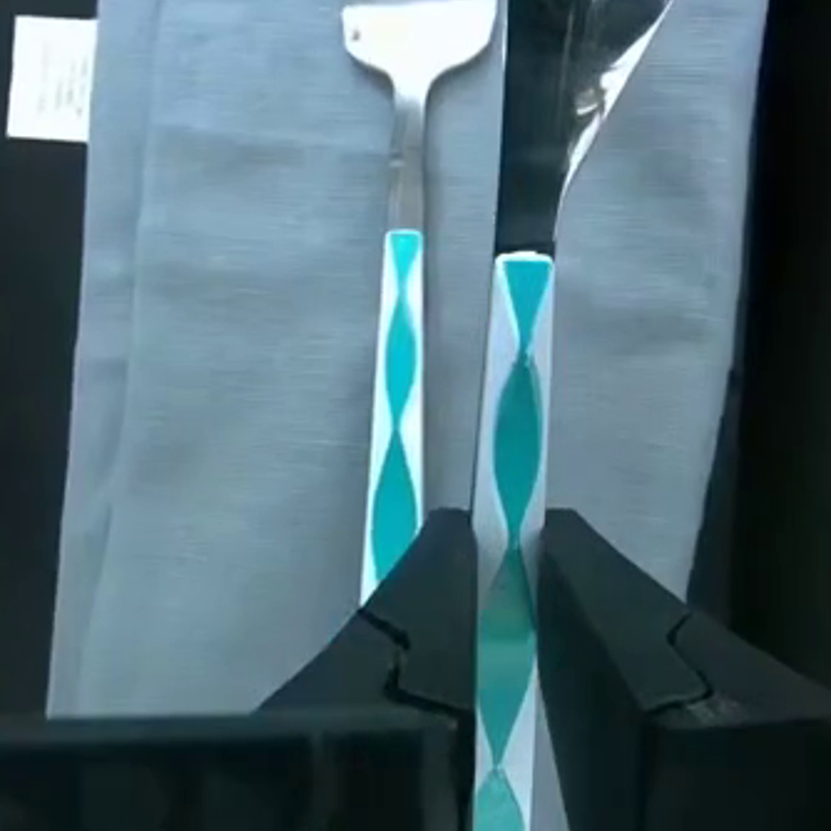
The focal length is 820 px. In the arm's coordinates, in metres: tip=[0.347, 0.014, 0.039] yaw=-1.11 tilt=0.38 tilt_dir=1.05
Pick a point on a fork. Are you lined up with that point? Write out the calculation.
Fork: at (401, 272)
Spot straight below the gripper: (549, 510)
Gap right in the picture ≈ -0.027 m
Gap up in the picture ≈ 0.045 m
Picture right, in the arm's axes = (cos(yaw), sin(yaw)) = (cos(-1.11), sin(-1.11)) = (0.445, -0.896)
Picture up, in the arm's axes = (-sin(yaw), cos(yaw)) = (0.896, 0.445)
Move = gap right × picture right + gap up × picture up = -0.027 × (0.445, -0.896) + 0.045 × (0.896, 0.445) = (0.028, 0.044) m
Target = tip + move = (0.347, 0.014) + (0.028, 0.044) = (0.375, 0.058) m
Length of the move = √(0.028² + 0.044²) = 0.052 m
Lined up (within 0.02 m)? 0.052 ≥ 0.02, so no
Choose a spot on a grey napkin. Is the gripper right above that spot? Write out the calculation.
Grey napkin: at (202, 347)
Spot straight below the gripper: (549, 510)
Gap right in the picture ≈ -0.068 m
Gap up in the picture ≈ 0.032 m
Picture right, in the arm's axes = (cos(yaw), sin(yaw)) = (cos(-1.11), sin(-1.11)) = (0.445, -0.896)
Picture up, in the arm's axes = (-sin(yaw), cos(yaw)) = (0.896, 0.445)
Move = gap right × picture right + gap up × picture up = -0.068 × (0.445, -0.896) + 0.032 × (0.896, 0.445) = (-0.002, 0.075) m
Target = tip + move = (0.347, 0.014) + (-0.002, 0.075) = (0.345, 0.089) m
Length of the move = √((-0.002)² + 0.075²) = 0.075 m
Lined up (within 0.02 m)? 0.075 ≥ 0.02, so no
